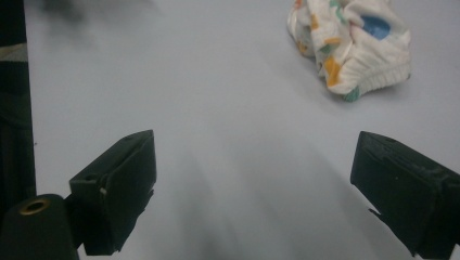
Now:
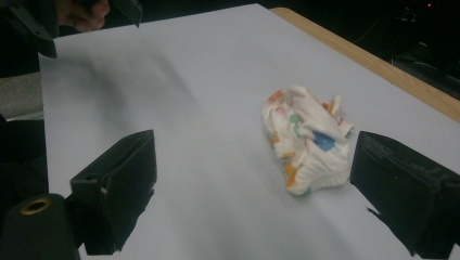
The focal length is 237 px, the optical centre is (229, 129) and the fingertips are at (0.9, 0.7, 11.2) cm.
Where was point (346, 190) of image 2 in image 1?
[405, 91]
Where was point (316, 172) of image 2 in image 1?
[367, 66]
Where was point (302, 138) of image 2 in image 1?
[347, 25]
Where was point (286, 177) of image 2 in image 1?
[327, 76]
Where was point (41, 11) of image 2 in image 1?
out of view
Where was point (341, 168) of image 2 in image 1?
[400, 59]
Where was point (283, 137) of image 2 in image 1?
[324, 19]
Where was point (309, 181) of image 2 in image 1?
[358, 78]
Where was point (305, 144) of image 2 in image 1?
[350, 35]
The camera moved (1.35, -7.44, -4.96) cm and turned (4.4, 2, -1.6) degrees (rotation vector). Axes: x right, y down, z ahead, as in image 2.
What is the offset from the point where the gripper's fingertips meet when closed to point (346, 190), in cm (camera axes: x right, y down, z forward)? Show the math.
In image 1: (405, 91)
Lens distortion: small
Without the rotation = (405, 91) rotated by (-4.4, -2, 1.6) degrees = (392, 115)
Parallax in y = 115 - 190 = -75 px
Pixels from centre = 115 - 129 = -14 px
Depth = (focal length * move down - pixels from centre * move ahead) / parallax = (237 * (-7.44) - (-14) * (-4.96)) / (-75) = (-1763.28 - 69.44) / (-75) = -1832.72 / (-75) = 24.4 cm
Right of the camera: about 12.2 cm
Down from the camera: about 6.3 cm
Offset = (right, down, depth) - fingertips = (12.2, 6.3, 24.4) - (0.9, 0.7, 11.2) = (11.3, 5.6, 13.2) cm
Is that point where the fingertips would close? no
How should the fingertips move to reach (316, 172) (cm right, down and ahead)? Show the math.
In image 1: (367, 66)
Lens distortion: small
Without the rotation = (367, 66) rotated by (-4.4, -2, 1.6) degrees = (355, 90)
Parallax in y = 90 - 172 = -82 px
Pixels from centre = 90 - 129 = -39 px
Depth = (focal length * move down - pixels from centre * move ahead) / parallax = (237 * (-7.44) - (-39) * (-4.96)) / (-82) = (-1763.28 - 193.44) / (-82) = -1956.72 / (-82) = 23.9 cm
Right of the camera = (x - centre x) * depth / focal length = (316 - 229) * 23.9 / 237 = 8.8 cm
Down from the camera = (y - centre y) * depth / focal length = (172 - 129) * 23.9 / 237 = 4.3 cm
Offset = (right, down, depth) - fingertips = (8.8, 4.3, 23.9) - (0.9, 0.7, 11.2) = (7.9, 3.6, 12.7) cm
Is that point where the fingertips would close? no
